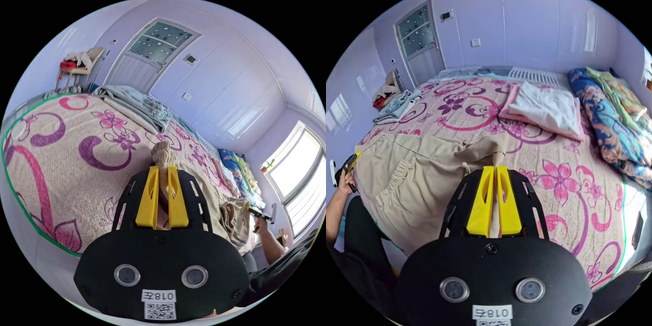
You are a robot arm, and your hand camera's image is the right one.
From the lens, the bed at (x=554, y=178) is about 8.7 in away.
From the lens, point (x=489, y=113) is about 14.5 in away.
Measured in 3D, the distance from point (x=543, y=175) to the bed at (x=554, y=178) is 1.1 in.
In camera coordinates, point (x=543, y=175) has a depth of 9.0 in.
The depth of point (x=516, y=79) is 22.9 in.
From the camera's viewpoint, the farther of point (x=417, y=128) and point (x=535, y=75) is point (x=535, y=75).
